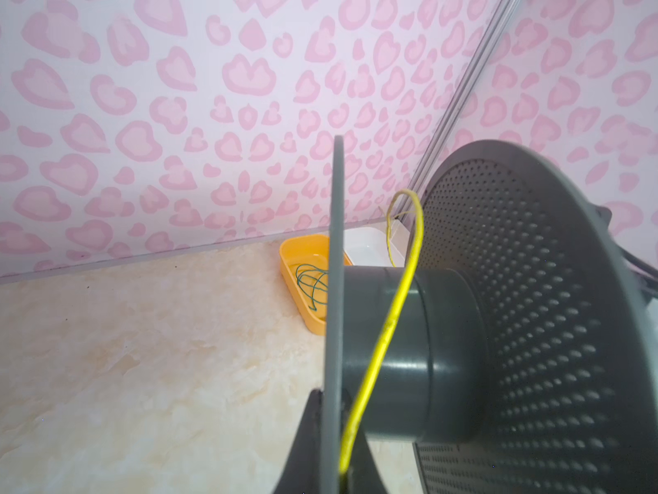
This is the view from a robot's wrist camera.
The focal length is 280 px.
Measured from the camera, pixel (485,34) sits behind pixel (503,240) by 61cm.
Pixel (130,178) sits 53cm from the camera.
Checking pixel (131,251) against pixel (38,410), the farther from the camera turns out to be pixel (131,251).
